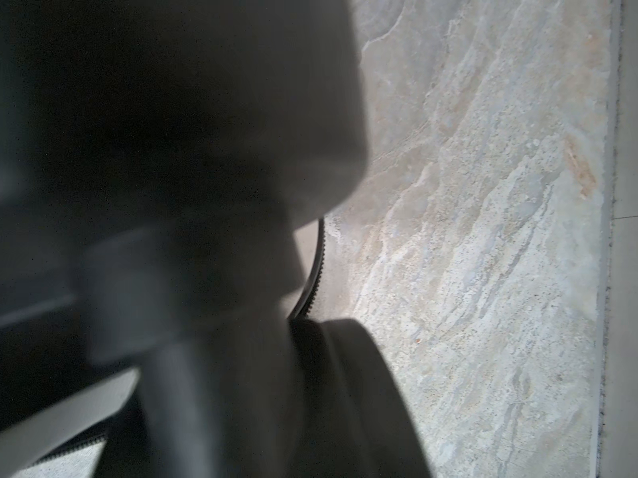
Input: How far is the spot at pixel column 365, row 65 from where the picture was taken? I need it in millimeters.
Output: It's roughly 260 mm from the lens.
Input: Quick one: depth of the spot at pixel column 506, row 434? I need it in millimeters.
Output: The camera is 265 mm from the spot at pixel column 506, row 434.
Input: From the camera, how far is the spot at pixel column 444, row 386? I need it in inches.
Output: I'd say 10.1 in.
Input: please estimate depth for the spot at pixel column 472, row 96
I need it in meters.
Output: Depth: 0.278 m.
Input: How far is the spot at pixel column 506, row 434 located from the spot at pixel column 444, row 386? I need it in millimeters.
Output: Looks like 74 mm.
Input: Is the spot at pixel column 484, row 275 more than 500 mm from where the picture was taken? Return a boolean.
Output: False
